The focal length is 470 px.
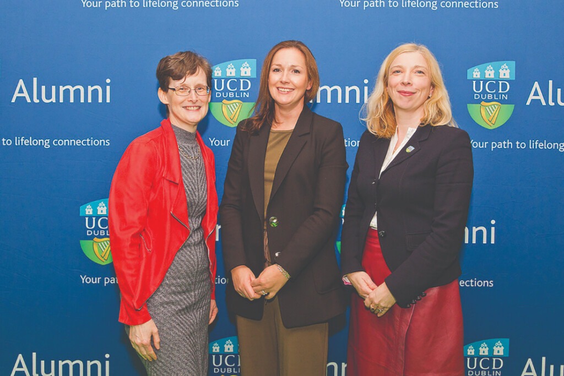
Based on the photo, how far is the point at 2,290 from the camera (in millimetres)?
2668

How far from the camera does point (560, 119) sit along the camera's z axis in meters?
2.56

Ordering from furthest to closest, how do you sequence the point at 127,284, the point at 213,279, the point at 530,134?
1. the point at 530,134
2. the point at 213,279
3. the point at 127,284

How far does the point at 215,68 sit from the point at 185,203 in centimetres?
99

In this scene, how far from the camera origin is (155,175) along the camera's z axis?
5.94ft

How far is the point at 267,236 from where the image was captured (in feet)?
6.35

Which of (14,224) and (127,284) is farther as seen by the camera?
(14,224)

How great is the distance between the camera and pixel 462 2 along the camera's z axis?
2520 millimetres

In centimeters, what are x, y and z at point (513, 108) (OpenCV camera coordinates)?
(124, -43, 255)

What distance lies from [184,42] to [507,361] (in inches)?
99.6

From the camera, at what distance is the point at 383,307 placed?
1.86 metres

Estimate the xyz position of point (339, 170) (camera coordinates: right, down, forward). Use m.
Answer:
(0.24, -0.07, 1.94)

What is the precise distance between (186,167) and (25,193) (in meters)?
1.26

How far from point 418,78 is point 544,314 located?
65.0 inches

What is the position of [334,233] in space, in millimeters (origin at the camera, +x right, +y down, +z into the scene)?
(220, 191, 1982)

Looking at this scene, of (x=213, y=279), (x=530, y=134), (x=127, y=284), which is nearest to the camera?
(x=127, y=284)

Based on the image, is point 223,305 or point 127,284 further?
point 223,305

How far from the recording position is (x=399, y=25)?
99.6 inches

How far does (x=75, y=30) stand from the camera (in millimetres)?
2547

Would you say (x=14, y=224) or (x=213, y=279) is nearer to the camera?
(x=213, y=279)

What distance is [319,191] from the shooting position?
1.91 m

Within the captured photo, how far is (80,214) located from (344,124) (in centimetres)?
154

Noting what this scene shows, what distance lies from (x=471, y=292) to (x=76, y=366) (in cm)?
228
